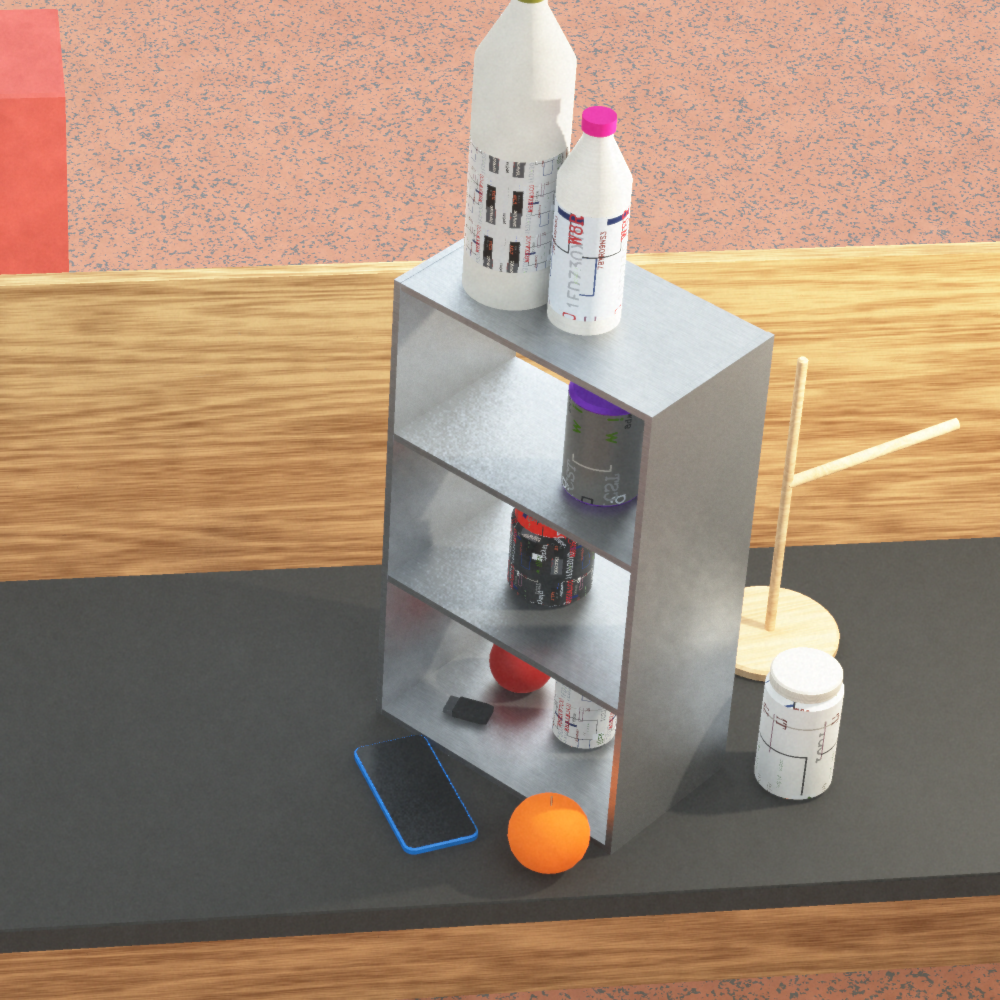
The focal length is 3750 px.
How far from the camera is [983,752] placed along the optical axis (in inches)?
144.34

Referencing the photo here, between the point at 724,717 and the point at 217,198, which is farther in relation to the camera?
the point at 217,198

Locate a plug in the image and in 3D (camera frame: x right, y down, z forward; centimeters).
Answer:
(468,709), at (-3.1, 20.4, 365.2)

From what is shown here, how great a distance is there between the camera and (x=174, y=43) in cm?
620.8

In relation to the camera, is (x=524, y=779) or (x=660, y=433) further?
(x=524, y=779)

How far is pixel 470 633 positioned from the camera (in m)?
3.730

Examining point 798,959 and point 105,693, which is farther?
point 798,959

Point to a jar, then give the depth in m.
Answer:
(799, 723), 3.531 m

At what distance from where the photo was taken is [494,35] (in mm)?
3199

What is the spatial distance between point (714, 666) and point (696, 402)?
35.2 centimetres

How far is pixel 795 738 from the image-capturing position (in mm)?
3542

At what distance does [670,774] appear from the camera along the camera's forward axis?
139.59 inches

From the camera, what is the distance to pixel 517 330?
3306mm

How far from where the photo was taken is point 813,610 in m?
3.806

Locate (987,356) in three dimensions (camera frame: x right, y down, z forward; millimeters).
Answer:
(520, -153, 4008)

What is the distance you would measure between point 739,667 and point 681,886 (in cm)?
31.5

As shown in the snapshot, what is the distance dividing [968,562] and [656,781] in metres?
0.545

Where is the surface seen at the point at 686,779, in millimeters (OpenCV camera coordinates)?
(178, 266, 3577)

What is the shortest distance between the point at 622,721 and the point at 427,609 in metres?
0.303
